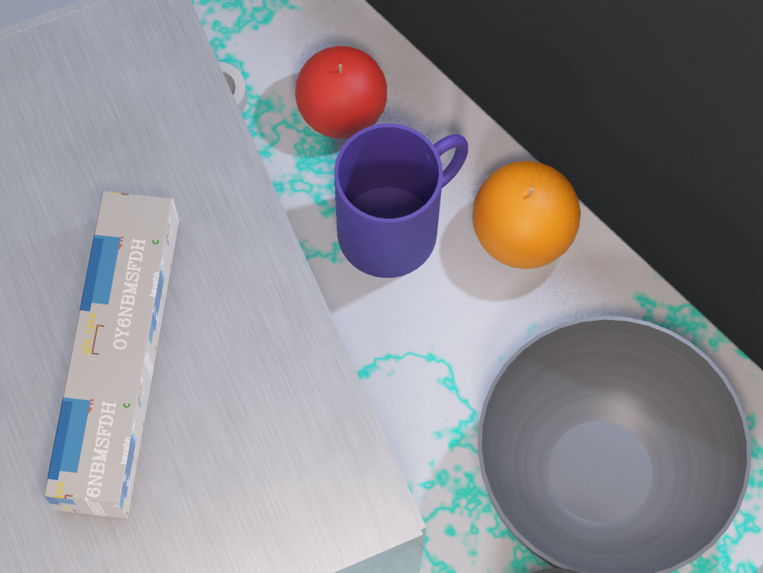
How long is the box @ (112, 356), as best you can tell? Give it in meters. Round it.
In the real world, the longest dimension of the box @ (112, 356) is about 0.2 m.

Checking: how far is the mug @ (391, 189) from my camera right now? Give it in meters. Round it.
The mug @ (391, 189) is at a depth of 1.3 m.

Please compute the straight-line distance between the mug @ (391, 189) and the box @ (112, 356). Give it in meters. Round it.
Taking depth into account, the mug @ (391, 189) and the box @ (112, 356) are 0.4 m apart.

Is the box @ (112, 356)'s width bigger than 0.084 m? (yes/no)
no

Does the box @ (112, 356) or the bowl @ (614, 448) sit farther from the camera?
Of the box @ (112, 356) and the bowl @ (614, 448), the one farther from the camera is the bowl.

